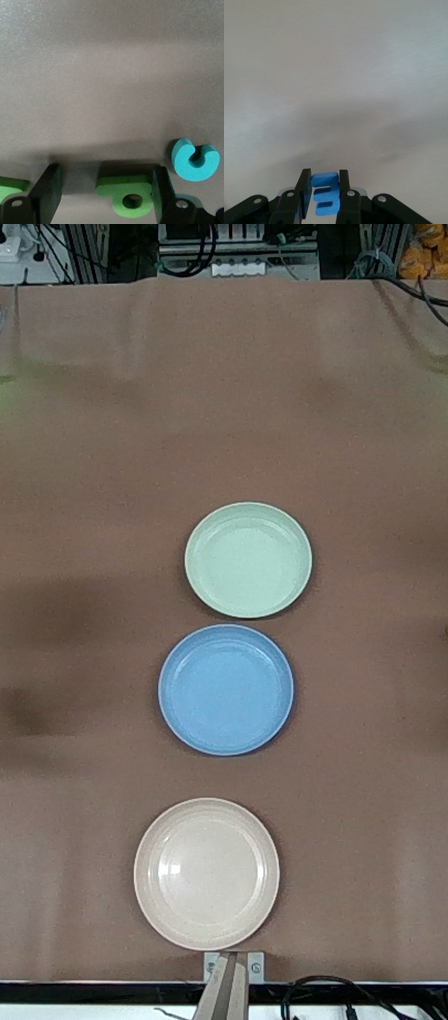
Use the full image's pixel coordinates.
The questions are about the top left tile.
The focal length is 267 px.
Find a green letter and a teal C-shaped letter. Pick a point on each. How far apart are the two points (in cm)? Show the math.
Green letter: pixel (129, 194), depth ≈ 15.7 cm
Teal C-shaped letter: pixel (194, 161), depth ≈ 15.2 cm
Gap in the image plane ≈ 4.3 cm
Depth gap = 15.7 - 15.2 = 0.5 cm
Total distance = √(gap in the image plane² + depth gap²) = √(4.3² + 0.5²) = 4.3 cm
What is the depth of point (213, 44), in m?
0.136
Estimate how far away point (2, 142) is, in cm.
14.7
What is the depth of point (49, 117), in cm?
14.4
